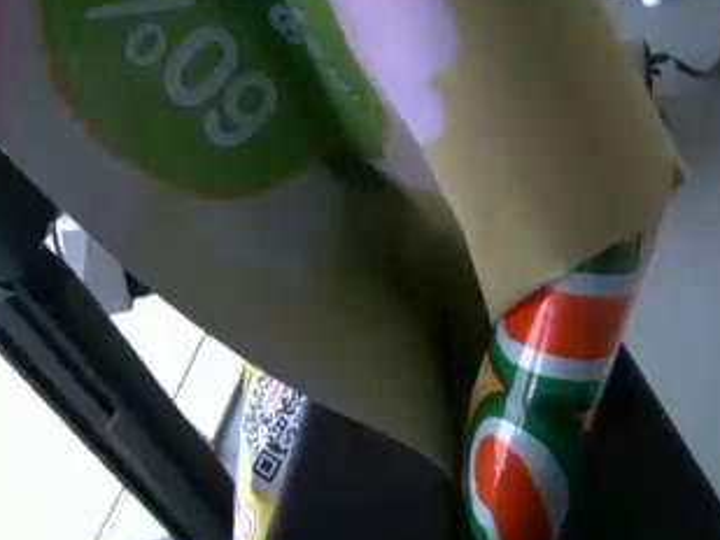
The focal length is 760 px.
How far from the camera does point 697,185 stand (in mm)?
1713

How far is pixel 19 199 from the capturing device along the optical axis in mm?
289

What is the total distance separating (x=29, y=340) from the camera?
0.33m

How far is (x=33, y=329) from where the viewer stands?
1.068 feet

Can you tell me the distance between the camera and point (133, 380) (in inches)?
14.23

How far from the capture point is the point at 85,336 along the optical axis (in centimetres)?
33.7

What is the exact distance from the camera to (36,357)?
33.6 centimetres
